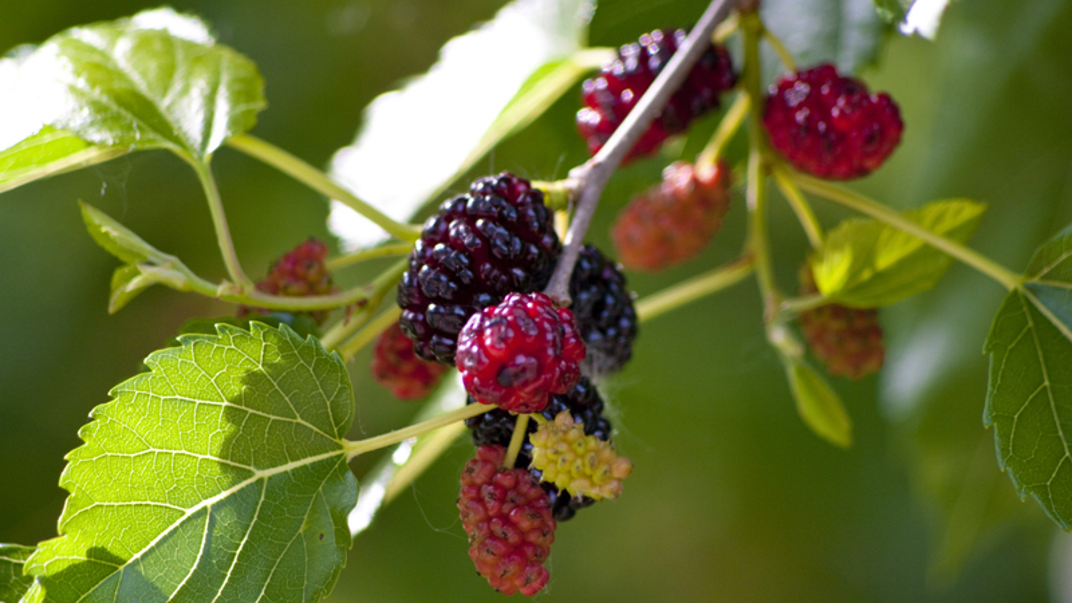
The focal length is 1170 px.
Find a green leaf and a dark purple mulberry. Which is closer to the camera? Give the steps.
Green leaf: pixel (146, 85), depth: about 14.3 cm
Dark purple mulberry: pixel (475, 260), depth: about 12.1 cm
Depths: 12.1 < 14.3
Answer: dark purple mulberry
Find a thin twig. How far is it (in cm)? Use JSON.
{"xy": [694, 288], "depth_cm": 16.2}
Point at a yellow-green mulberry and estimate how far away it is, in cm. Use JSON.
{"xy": [576, 458], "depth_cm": 11.1}
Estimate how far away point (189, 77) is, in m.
0.146
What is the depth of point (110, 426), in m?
0.114
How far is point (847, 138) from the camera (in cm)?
14.8
